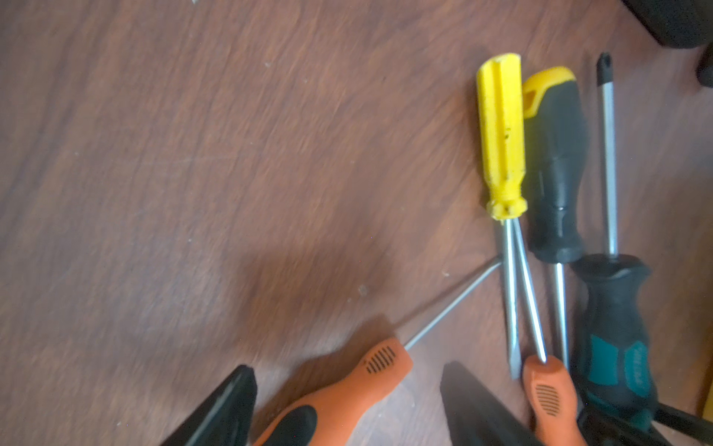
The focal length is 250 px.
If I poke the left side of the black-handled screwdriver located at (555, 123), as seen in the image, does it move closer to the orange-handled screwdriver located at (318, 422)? no
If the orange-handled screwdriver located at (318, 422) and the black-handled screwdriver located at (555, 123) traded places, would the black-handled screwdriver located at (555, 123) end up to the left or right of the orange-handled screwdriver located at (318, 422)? left
